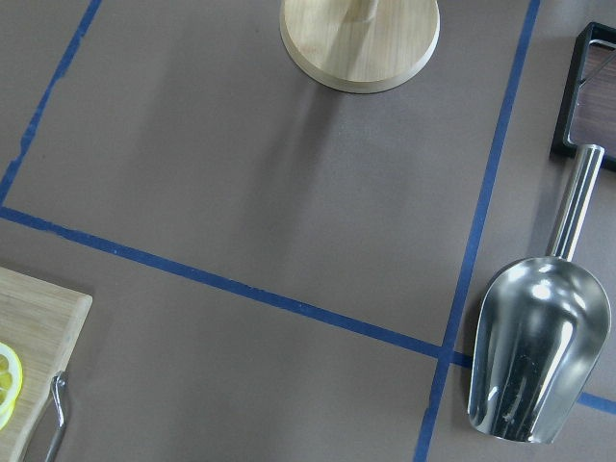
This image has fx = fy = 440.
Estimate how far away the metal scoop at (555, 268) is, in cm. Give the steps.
Real size ≈ 23.2 cm
Edges: (519, 441), (581, 146)
Size in pixels = √((581 − 519)² + (441 − 146)²) = 301 px
Distance = focal length × real size / size in pixels = 440 × 23.2 / 301 = 33.9 cm
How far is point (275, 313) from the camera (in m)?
0.365
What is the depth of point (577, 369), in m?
0.330
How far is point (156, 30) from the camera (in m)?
0.414
